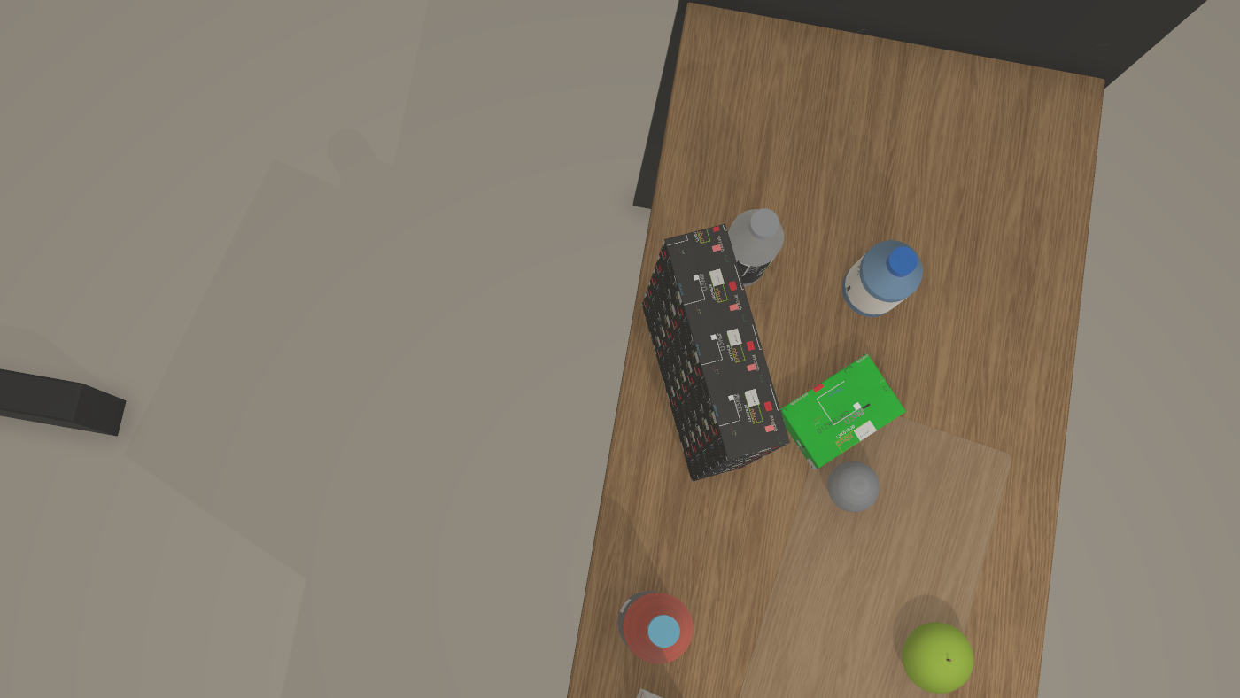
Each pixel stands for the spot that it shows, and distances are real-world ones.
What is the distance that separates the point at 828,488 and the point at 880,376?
0.460ft

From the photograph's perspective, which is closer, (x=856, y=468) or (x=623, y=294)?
(x=856, y=468)

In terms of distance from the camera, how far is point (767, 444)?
1150 mm

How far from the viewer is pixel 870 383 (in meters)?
1.43

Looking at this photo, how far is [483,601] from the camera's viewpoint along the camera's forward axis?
226.7 cm

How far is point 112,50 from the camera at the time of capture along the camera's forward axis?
2401 millimetres

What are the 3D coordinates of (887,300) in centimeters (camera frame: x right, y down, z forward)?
(29.2, -5.3, 139.3)

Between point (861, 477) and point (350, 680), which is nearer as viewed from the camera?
point (861, 477)

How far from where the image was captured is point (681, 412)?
1.37m

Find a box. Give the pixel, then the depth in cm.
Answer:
(711, 355), 116.0 cm

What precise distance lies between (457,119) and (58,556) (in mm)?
1061

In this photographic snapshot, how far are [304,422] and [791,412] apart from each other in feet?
3.82

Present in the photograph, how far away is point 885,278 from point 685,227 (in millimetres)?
248

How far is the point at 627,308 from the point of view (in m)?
2.37

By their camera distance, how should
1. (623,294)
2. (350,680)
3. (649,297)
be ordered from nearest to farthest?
(649,297)
(350,680)
(623,294)

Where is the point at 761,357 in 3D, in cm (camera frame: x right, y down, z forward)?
(12.8, 0.8, 116.3)

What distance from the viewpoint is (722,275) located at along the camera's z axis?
1.17m

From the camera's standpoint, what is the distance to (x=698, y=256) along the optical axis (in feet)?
3.86
